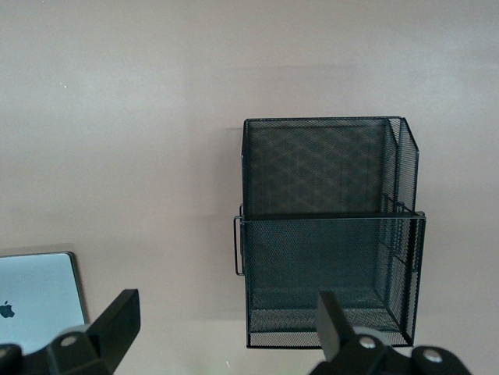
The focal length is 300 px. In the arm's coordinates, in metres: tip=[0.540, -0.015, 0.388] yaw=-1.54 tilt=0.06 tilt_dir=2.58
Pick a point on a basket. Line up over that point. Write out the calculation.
Basket: pixel (355, 232)
Where the gripper would land: (249, 190)
Error right in the image ≈ 0.194 m
Error up in the image ≈ -0.090 m
Image right, in the arm's axes = (cos(yaw), sin(yaw)) = (cos(-1.54), sin(-1.54)) = (0.031, -1.000)
Image up, in the arm's axes = (-sin(yaw), cos(yaw)) = (1.000, 0.031)
Move = error right * image right + error up * image up = 0.194 * (0.031, -1.000) + (-0.090) * (1.000, 0.031) = (-0.084, -0.197) m
Goal = tip + move = (0.540, -0.015) + (-0.084, -0.197) = (0.456, -0.212) m
Distance to move = sqrt((-0.084)^2 + (-0.197)^2) = 0.214 m
Already lined up (within 0.02 m)? 0.214 >= 0.02, so no
